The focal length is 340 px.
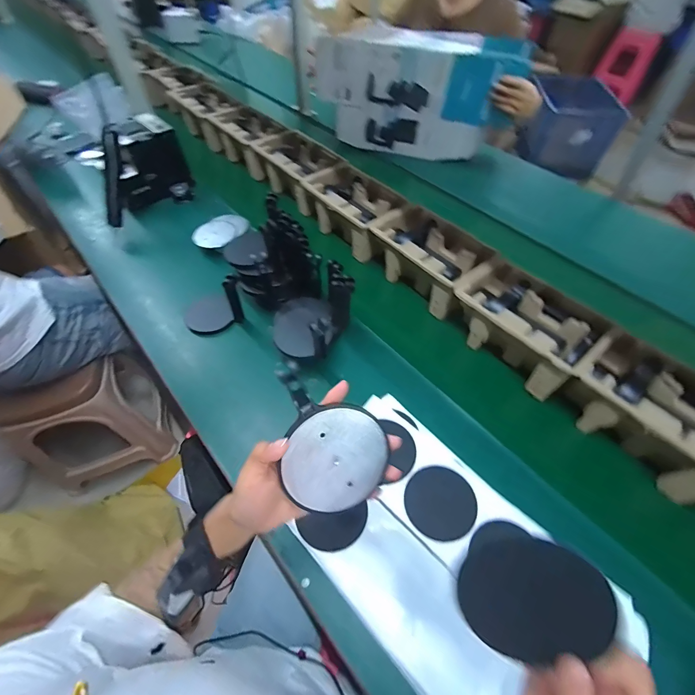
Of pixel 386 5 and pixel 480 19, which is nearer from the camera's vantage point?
pixel 480 19

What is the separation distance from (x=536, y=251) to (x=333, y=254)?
960 millimetres

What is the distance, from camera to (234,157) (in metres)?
1.063

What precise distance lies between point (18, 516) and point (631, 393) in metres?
1.084

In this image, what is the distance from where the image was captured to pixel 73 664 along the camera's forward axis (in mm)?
240

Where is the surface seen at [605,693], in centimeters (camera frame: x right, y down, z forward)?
(16.5, 22.2, 22.0)

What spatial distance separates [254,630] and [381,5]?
2.384m

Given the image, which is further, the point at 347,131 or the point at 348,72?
the point at 347,131

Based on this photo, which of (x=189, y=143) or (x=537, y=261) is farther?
(x=537, y=261)

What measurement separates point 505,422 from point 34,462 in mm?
1374

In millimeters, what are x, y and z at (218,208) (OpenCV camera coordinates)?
(-377, -405, 999)

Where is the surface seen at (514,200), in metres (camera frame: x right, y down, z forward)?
(0.618, -0.546, 1.270)

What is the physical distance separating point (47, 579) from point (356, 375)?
2.440 ft

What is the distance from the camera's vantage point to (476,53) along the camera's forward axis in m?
0.893

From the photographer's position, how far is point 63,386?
0.884 m

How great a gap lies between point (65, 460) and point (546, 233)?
6.047ft

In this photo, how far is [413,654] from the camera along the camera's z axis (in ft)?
1.273

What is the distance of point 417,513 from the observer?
44.2 cm

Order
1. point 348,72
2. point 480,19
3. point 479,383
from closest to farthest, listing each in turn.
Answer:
point 479,383
point 348,72
point 480,19

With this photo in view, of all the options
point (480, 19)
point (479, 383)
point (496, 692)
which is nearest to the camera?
point (496, 692)

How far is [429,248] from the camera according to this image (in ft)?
2.334

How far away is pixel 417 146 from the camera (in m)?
1.047

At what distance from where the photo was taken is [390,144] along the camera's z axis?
107.2 cm
